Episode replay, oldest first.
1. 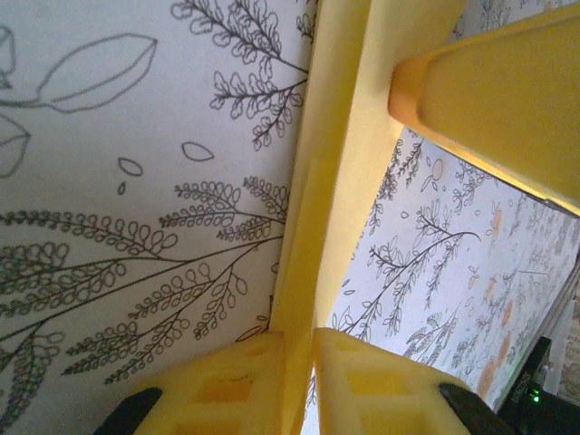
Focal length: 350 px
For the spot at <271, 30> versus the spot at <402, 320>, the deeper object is the spot at <402, 320>.
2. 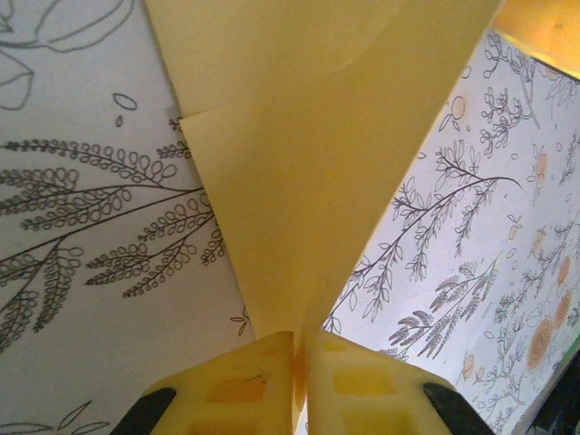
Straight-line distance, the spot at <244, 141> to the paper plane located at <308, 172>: 0.7 in.
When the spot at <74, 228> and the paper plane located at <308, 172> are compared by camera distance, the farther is the paper plane located at <308, 172>.
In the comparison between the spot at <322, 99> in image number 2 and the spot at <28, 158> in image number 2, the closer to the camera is the spot at <28, 158> in image number 2.
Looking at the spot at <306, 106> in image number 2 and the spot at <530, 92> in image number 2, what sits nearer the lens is the spot at <306, 106> in image number 2.
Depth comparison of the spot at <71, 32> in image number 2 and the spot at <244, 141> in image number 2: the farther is the spot at <244, 141> in image number 2.
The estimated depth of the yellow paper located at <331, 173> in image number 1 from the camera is 3.6 in.
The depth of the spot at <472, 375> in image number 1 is 9.4 in.
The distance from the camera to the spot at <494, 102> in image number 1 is 2.7 in.
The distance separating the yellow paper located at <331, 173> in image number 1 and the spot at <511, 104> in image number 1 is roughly 1.6 in.
